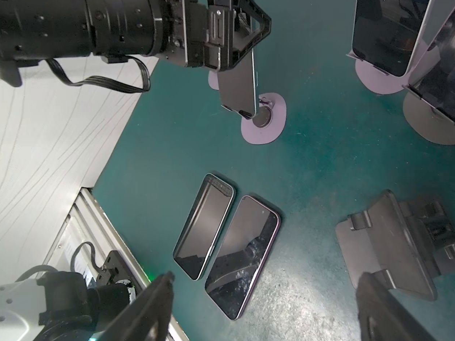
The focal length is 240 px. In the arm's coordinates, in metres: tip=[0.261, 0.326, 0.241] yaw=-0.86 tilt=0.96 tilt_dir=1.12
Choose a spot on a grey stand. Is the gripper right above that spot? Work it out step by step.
Grey stand: at (400, 242)
Where the gripper would land: (360, 263)
Error right in the picture ≈ 0.046 m
Error up in the picture ≈ 0.017 m
Picture right, in the arm's axes = (cos(yaw), sin(yaw)) = (cos(-0.86), sin(-0.86)) = (0.652, -0.758)
Picture up, in the arm's axes = (-sin(yaw), cos(yaw)) = (0.758, 0.652)
Move = error right * picture right + error up * picture up = 0.046 * (0.652, -0.758) + 0.017 * (0.758, 0.652) = (0.043, -0.024) m
Goal = tip + move = (0.261, 0.326) + (0.043, -0.024) = (0.304, 0.302) m
Length of the move = sqrt(0.043^2 + (-0.024)^2) = 0.049 m
Lined up (within 0.02 m)? 0.049 >= 0.02, so no
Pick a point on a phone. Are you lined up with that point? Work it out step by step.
Phone: at (255, 224)
Where the gripper would land: (360, 263)
Error right in the picture ≈ -0.136 m
Error up in the picture ≈ 0.047 m
Picture right, in the arm's axes = (cos(yaw), sin(yaw)) = (cos(-0.86), sin(-0.86)) = (0.652, -0.758)
Picture up, in the arm's axes = (-sin(yaw), cos(yaw)) = (0.758, 0.652)
Move = error right * picture right + error up * picture up = -0.136 * (0.652, -0.758) + 0.047 * (0.758, 0.652) = (-0.053, 0.134) m
Goal = tip + move = (0.261, 0.326) + (-0.053, 0.134) = (0.208, 0.460) m
Length of the move = sqrt((-0.053)^2 + 0.134^2) = 0.144 m
Lined up (within 0.02 m)? 0.144 >= 0.02, so no
